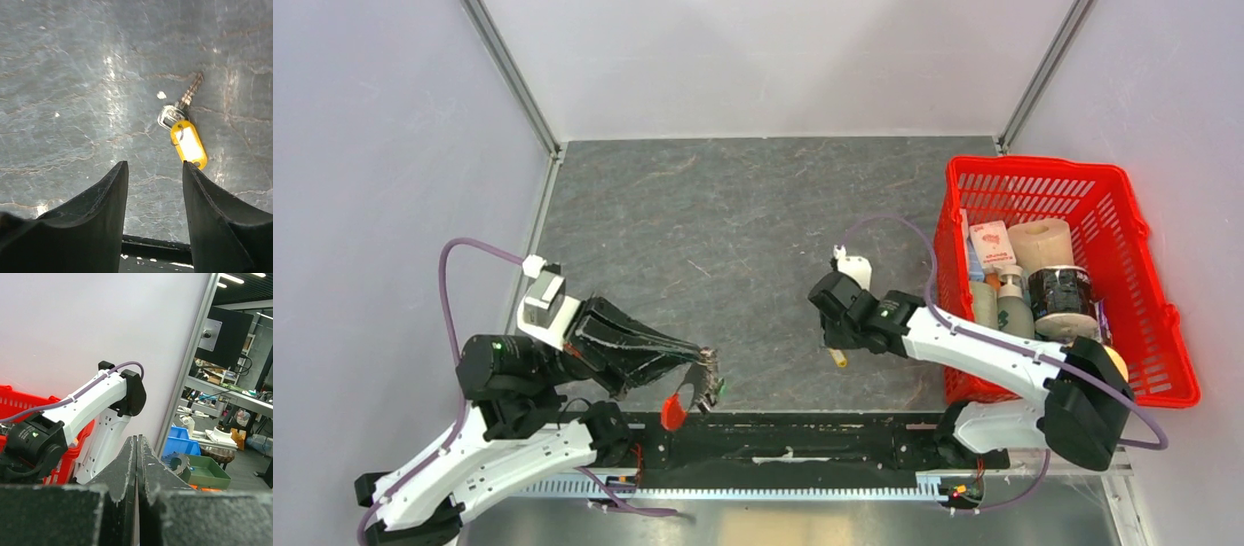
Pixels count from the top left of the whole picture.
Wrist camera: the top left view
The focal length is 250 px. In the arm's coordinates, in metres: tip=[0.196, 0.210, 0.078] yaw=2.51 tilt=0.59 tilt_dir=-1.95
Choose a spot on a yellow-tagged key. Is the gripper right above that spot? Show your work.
Yellow-tagged key: at (187, 142)
Where the gripper would land: (169, 134)
Gap right in the image ~ 0.016 m
Gap up in the image ~ -0.007 m
Image right, in the arm's axes = (cos(yaw), sin(yaw)) = (cos(2.51), sin(2.51)) = (-0.807, 0.590)
Image up, in the arm's axes = (-sin(yaw), cos(yaw)) = (-0.590, -0.807)
Move = gap right * image right + gap up * image up = 0.016 * (-0.807, 0.590) + (-0.007) * (-0.590, -0.807) = (-0.009, 0.015) m
Target = tip + move = (0.196, 0.210) + (-0.009, 0.015) = (0.187, 0.225) m
Length of the move = sqrt((-0.009)**2 + 0.015**2) = 0.017 m
Lined up (within 0.02 m)? 0.017 < 0.02, so yes
